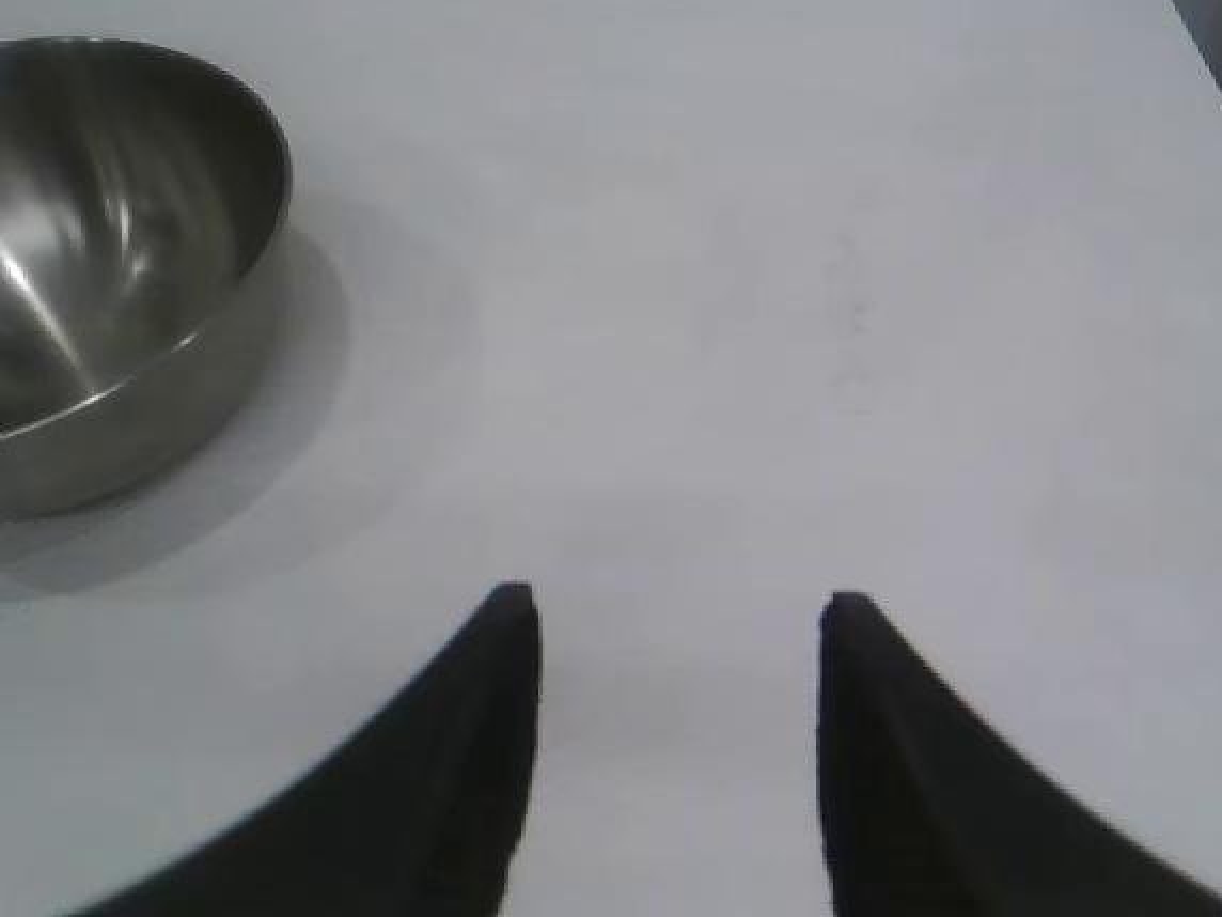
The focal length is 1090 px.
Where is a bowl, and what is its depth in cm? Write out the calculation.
Location: (144, 163)
Edges: (145, 45), (145, 479)
Apparent span = 479 − 45 = 434 px
True span ≈ 10.5 cm
Depth = focal length × true span ÷ apparent span = 1090 × 10.5 ÷ 434 = 26.4 cm
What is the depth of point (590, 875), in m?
0.203
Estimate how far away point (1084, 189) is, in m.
0.324
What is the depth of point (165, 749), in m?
0.220
